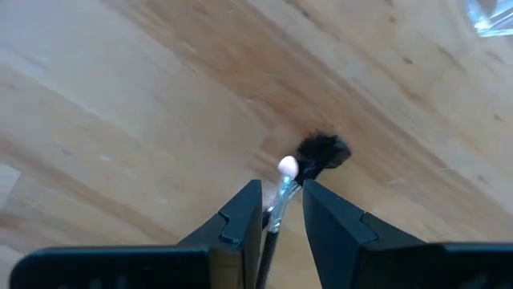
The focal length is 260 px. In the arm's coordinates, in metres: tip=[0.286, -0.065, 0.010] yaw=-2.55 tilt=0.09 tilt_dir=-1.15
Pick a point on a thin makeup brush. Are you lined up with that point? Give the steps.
Thin makeup brush: pixel (282, 184)
Spot straight below the gripper: (281, 170)
Error right in the image ~ 0.001 m
Error up in the image ~ -0.009 m
Image right, in the arm's axes = (cos(yaw), sin(yaw)) = (cos(-2.55), sin(-2.55)) = (-0.830, -0.558)
Image up, in the arm's axes = (-sin(yaw), cos(yaw)) = (0.558, -0.830)
Move = error right * image right + error up * image up = 0.001 * (-0.830, -0.558) + (-0.009) * (0.558, -0.830) = (-0.006, 0.007) m
Target = tip + move = (0.286, -0.065) + (-0.006, 0.007) = (0.280, -0.058) m
Distance to move = sqrt((-0.006)**2 + 0.007**2) = 0.009 m
Lined up (within 0.02 m)? 0.009 < 0.02, so yes
